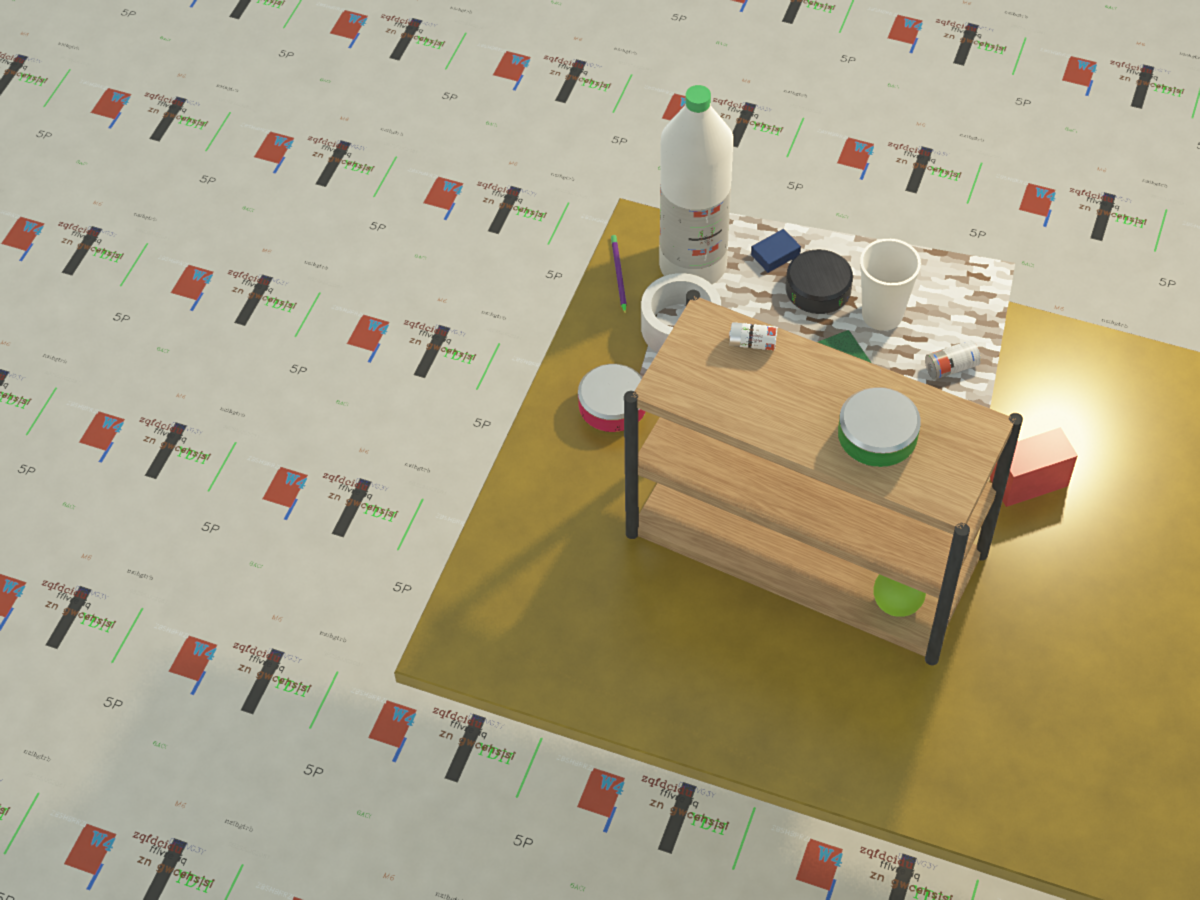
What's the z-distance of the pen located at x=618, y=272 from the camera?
8.9 feet

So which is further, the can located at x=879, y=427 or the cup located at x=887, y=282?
The cup

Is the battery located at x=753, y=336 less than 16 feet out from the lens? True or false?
True

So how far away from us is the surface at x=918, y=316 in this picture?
8.7 feet

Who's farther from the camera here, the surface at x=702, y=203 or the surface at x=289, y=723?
The surface at x=289, y=723

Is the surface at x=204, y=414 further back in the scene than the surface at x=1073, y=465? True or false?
True

